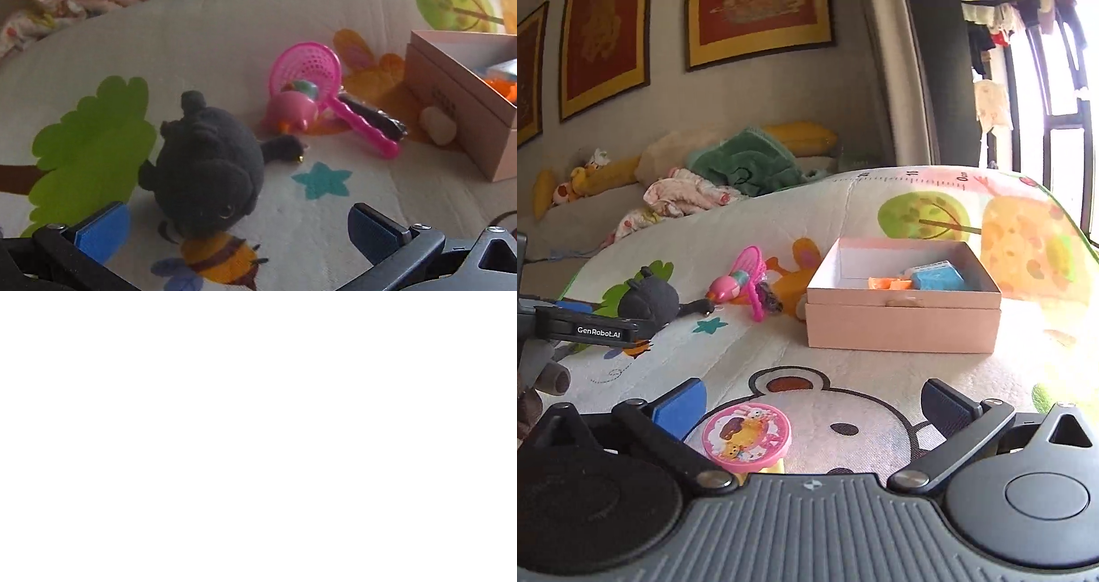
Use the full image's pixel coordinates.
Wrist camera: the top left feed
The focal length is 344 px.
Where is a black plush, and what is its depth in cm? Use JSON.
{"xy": [206, 175], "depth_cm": 18.7}
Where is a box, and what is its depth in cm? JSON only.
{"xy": [461, 103], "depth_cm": 26.4}
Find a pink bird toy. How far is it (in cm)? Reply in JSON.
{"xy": [289, 110], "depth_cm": 30.1}
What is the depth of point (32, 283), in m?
0.062
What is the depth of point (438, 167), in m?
0.250
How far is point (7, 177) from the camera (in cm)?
28.5
